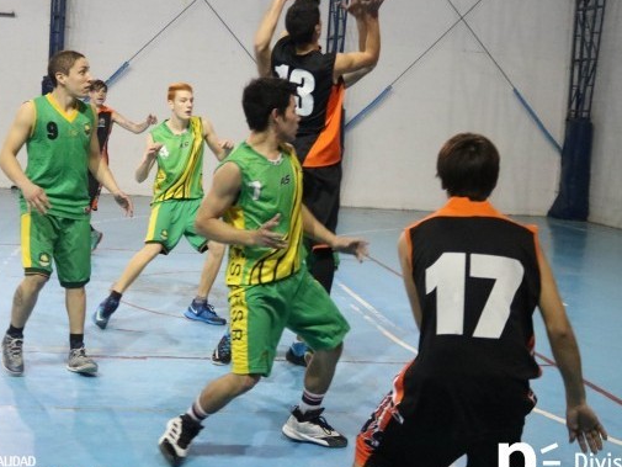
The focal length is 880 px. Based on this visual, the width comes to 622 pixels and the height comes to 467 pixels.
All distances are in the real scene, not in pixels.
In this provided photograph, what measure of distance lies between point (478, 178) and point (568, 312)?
5.69 metres

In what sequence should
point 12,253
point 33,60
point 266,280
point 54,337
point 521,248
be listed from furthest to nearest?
point 33,60
point 12,253
point 54,337
point 266,280
point 521,248

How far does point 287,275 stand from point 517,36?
1522 cm

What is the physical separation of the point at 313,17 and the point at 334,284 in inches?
181

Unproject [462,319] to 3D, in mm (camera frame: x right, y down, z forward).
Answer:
(455, 259, 2649)

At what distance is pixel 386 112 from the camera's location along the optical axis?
696 inches

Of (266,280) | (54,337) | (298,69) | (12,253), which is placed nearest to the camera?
(266,280)

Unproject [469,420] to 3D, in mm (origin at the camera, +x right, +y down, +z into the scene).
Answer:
(478, 563, 2658)

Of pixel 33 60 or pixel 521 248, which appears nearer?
pixel 521 248

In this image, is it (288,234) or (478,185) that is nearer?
(478,185)

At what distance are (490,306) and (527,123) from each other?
16323 mm

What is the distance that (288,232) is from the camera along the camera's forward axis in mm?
4152

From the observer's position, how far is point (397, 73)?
17669 millimetres

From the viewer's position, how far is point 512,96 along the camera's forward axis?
59.5 feet

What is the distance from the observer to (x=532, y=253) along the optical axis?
2681 millimetres

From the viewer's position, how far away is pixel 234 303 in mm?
4080

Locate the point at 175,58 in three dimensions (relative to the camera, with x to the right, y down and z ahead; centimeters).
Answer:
(-258, -334, 1686)

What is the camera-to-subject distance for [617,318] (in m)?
8.03

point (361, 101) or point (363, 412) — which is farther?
point (361, 101)

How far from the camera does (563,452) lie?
178 inches

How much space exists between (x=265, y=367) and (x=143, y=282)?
188 inches

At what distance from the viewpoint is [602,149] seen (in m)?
17.5

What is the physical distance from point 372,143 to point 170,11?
4.68 m
